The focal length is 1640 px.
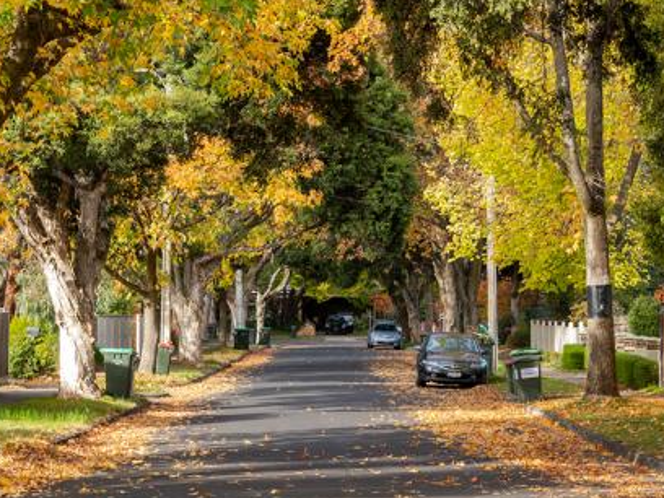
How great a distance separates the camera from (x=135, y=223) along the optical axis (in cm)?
4839

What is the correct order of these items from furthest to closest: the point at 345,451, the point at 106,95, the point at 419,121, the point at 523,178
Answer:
the point at 419,121 → the point at 523,178 → the point at 106,95 → the point at 345,451

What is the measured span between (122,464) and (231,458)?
4.66 feet

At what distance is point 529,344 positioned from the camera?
237 ft

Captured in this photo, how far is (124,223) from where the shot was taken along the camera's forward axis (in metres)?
46.9

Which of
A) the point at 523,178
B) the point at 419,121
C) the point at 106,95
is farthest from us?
the point at 419,121

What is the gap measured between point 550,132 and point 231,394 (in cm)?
1242

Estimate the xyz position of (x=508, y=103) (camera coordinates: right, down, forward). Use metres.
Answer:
(3.77, -3.11, 34.96)

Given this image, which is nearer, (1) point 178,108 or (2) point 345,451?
(2) point 345,451

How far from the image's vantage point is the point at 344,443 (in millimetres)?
22877

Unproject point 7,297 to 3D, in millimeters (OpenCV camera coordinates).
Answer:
(-12801, 1893, 64528)

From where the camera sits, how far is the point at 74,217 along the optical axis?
35.9 m

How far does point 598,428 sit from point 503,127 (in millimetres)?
19411

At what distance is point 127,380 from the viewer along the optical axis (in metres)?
33.6

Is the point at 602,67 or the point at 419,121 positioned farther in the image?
the point at 419,121

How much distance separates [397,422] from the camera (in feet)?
90.6

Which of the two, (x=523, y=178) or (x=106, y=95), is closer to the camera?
(x=106, y=95)

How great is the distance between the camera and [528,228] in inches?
1921

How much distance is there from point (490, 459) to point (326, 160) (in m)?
30.2

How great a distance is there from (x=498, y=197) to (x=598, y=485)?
32409 millimetres

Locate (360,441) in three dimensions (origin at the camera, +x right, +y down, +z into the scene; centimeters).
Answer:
(40, 273, 2319)

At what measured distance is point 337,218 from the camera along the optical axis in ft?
173

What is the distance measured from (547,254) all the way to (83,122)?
22.2m
